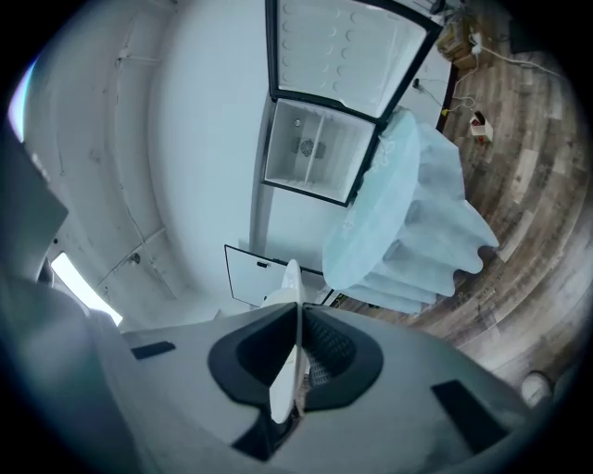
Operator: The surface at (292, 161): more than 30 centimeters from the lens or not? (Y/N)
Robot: Y
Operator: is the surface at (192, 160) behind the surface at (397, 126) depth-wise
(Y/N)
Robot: Y
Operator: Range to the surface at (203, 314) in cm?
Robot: ~229.5 centimeters
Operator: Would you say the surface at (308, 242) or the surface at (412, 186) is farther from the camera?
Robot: The surface at (308, 242)
